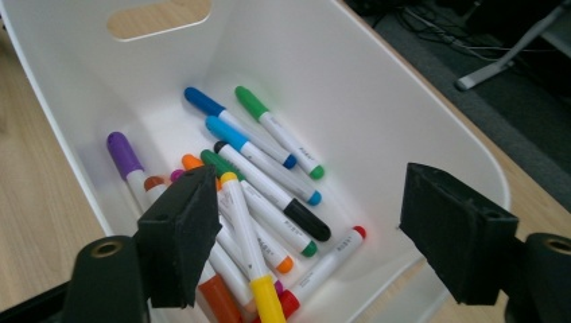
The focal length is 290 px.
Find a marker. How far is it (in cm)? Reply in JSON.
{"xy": [310, 164], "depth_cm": 28.8}
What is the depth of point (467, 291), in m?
0.07
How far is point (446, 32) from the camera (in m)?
1.77
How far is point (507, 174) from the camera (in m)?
0.37
